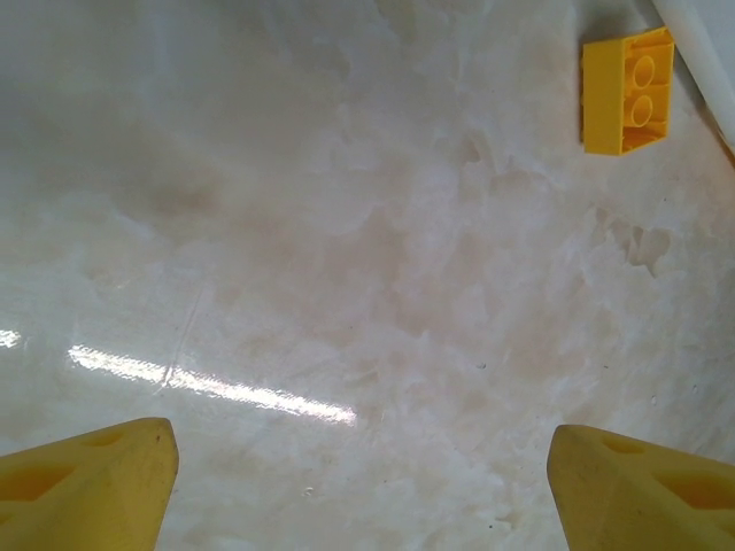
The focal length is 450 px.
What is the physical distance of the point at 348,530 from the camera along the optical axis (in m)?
0.23

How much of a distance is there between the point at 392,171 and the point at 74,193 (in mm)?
110

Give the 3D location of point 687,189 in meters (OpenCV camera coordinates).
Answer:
(0.194, -0.053, 0.264)

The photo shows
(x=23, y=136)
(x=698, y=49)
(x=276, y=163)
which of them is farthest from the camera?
(x=698, y=49)

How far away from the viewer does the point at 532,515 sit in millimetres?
305

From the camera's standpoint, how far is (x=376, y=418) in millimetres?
217

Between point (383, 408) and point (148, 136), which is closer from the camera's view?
point (148, 136)

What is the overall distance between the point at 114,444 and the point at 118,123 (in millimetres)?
101

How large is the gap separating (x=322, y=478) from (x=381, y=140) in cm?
15.6

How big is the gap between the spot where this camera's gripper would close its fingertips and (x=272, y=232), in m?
0.10

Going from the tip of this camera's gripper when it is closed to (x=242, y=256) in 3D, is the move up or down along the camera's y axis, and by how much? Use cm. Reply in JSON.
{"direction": "up", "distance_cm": 4.3}

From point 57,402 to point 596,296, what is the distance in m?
0.27

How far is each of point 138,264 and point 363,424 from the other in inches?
4.88

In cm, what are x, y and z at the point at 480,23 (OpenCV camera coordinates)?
(4.7, -10.0, 17.6)

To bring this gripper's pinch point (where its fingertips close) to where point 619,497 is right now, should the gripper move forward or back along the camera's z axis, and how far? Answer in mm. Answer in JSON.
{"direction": "back", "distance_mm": 23}

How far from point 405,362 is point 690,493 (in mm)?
147

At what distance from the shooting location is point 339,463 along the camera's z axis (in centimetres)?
21.6

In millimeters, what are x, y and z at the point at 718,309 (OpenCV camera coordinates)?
(260, 22, 324)

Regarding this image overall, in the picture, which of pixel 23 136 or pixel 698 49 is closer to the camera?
pixel 23 136

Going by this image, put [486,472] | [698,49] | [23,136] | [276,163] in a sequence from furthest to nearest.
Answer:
[486,472] > [698,49] > [276,163] > [23,136]

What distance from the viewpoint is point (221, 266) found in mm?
163

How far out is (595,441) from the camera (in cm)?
8.1

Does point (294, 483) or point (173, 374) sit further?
point (294, 483)

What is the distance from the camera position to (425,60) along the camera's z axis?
0.17m

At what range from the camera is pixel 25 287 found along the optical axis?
0.457ft

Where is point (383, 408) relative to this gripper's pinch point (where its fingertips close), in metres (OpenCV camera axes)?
(0.010, 0.028, 0.124)

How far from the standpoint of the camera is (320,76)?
0.515ft
